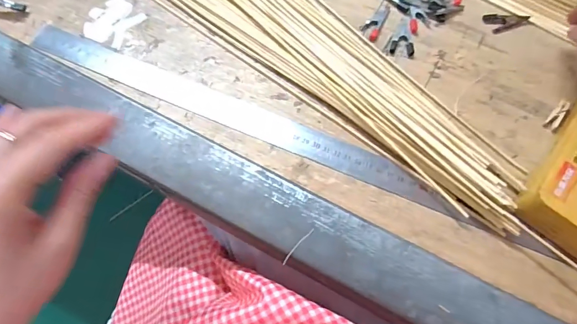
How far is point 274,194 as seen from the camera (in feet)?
1.090

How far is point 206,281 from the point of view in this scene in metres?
0.414

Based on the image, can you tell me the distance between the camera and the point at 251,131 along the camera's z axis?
0.360 meters

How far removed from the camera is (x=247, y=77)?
1.252 ft

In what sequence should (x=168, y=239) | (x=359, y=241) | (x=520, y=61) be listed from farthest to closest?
(x=168, y=239) > (x=520, y=61) > (x=359, y=241)

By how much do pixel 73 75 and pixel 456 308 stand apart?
15.56 inches

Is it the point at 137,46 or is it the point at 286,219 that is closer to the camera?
the point at 286,219

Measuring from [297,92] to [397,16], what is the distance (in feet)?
0.462

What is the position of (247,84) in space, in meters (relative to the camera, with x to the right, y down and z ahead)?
(-0.039, -0.075, 0.379)

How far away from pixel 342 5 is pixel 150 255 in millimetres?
359

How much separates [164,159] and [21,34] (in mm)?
208

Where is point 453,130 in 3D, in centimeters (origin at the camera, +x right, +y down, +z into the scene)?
(15.0, -2.8, 35.7)

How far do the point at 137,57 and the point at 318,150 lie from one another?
204 mm

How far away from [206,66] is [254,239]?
0.586 ft

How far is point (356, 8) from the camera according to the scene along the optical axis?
41.6 centimetres

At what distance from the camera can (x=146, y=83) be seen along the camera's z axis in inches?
14.89

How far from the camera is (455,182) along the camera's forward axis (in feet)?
1.060

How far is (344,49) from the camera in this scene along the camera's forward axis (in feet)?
1.283

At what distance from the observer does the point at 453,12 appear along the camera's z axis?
0.414 meters

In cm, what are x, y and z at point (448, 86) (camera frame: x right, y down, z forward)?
(15.5, -7.3, 38.1)

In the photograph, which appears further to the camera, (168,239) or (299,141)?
(168,239)

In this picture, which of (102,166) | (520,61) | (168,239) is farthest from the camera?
(168,239)

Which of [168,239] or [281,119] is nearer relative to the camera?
[281,119]
